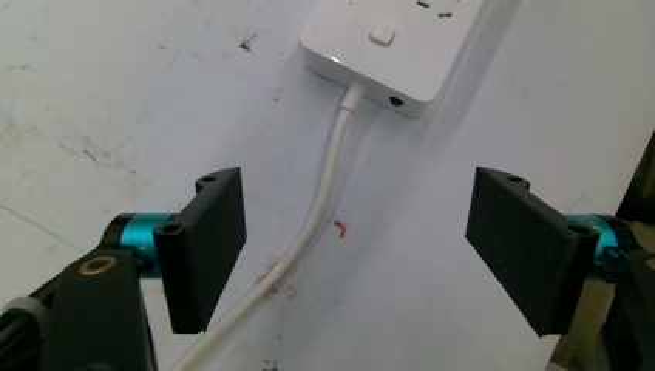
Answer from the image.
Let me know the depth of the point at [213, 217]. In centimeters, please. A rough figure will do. 9cm
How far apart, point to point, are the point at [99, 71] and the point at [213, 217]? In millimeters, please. 207mm
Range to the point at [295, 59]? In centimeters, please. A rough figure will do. 22cm
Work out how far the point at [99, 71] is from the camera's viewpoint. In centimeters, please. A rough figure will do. 23cm
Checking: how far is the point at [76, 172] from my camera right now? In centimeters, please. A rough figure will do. 22cm
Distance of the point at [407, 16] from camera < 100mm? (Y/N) N
